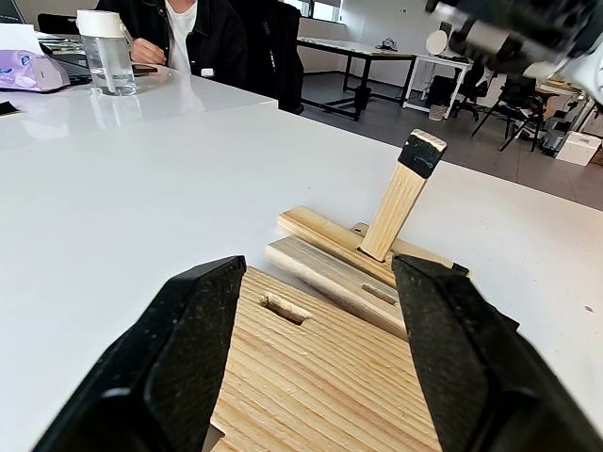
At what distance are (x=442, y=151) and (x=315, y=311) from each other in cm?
14.3

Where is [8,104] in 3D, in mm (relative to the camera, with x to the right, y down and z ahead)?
(-546, -254, 505)

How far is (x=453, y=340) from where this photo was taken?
6.2 centimetres

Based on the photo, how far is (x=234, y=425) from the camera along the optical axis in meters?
0.141

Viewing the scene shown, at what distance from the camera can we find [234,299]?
0.092 m

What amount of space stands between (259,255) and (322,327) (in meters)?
0.113

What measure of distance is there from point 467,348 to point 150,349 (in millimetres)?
62

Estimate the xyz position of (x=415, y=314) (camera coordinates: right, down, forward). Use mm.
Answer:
(30, 20, 82)

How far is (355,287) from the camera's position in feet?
0.749

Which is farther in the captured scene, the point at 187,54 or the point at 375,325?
the point at 187,54

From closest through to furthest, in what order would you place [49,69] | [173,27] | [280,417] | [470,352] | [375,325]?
[470,352], [280,417], [375,325], [49,69], [173,27]

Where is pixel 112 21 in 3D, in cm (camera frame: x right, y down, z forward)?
(-38.0, -43.1, 54.5)

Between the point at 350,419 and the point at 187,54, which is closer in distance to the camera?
the point at 350,419

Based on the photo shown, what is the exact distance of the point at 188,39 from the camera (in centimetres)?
88.5

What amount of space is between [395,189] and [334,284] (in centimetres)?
9.0

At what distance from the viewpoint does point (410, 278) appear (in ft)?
0.283

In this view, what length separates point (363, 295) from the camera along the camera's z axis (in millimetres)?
223

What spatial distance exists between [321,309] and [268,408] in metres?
0.075

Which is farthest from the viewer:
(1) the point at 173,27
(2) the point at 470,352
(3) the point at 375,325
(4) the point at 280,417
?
(1) the point at 173,27

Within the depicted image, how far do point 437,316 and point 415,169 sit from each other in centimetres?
16.9

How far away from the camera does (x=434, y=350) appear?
2.74 inches

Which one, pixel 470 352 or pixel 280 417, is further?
pixel 280 417

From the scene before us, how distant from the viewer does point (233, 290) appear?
9.1cm
